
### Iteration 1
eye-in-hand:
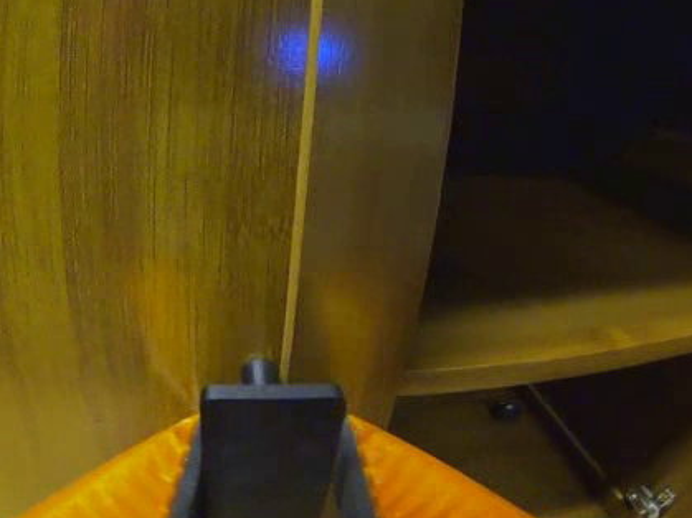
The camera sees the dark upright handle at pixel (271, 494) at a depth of 12.3 cm.

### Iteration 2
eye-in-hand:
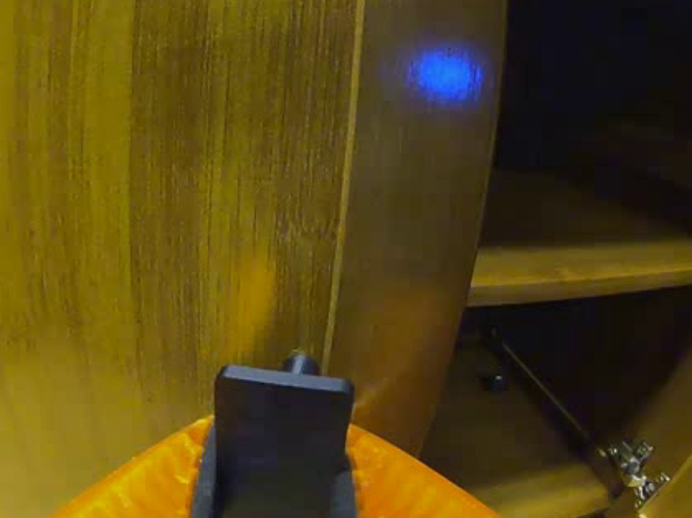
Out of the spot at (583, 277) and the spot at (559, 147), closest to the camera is the spot at (583, 277).
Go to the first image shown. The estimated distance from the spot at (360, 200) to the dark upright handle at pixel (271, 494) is 8.7 cm.
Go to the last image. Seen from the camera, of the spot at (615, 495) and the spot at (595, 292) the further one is the spot at (615, 495).

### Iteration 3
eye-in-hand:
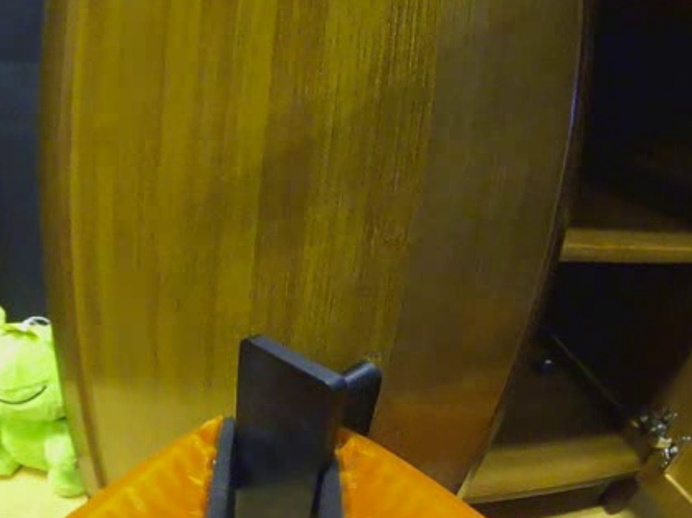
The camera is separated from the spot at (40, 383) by 41.6 cm.
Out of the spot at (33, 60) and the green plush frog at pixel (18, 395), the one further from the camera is the spot at (33, 60).
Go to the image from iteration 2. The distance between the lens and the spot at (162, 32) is 11.3 cm.
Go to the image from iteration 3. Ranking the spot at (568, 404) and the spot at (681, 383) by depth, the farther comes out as the spot at (568, 404).
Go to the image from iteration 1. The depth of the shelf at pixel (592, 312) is 19.9 cm.
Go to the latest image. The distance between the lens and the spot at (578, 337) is 66.7 cm.
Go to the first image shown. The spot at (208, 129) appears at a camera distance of 11.2 cm.
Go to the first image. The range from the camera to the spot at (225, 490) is 12.0 cm.
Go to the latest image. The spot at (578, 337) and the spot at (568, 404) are 12.7 cm apart.
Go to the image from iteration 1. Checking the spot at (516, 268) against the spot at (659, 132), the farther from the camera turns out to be the spot at (659, 132).
